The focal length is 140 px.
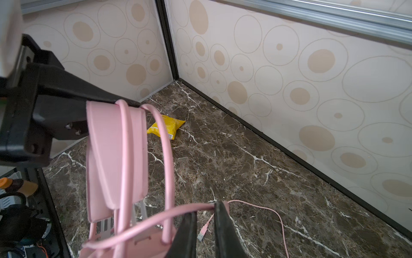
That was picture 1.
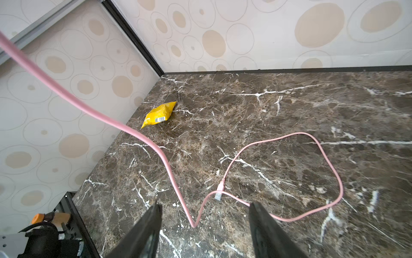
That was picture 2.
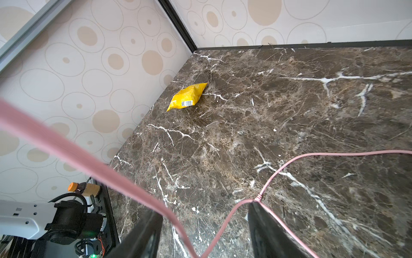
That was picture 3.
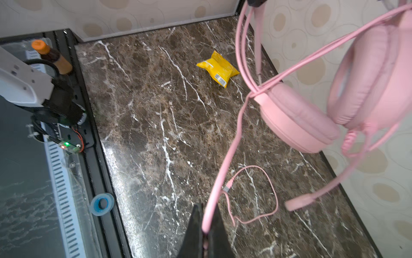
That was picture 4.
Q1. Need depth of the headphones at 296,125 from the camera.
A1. About 6.6 inches

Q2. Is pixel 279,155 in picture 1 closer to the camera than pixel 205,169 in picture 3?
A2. No

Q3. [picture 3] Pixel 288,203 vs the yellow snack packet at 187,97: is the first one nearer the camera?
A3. Yes

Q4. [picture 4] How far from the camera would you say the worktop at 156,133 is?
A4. About 18.3 inches

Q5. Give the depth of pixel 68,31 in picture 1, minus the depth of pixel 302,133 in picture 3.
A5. 7.9 inches

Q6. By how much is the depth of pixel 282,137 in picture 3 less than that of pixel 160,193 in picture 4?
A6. 4.5 inches

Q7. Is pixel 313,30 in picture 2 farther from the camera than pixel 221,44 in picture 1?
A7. No

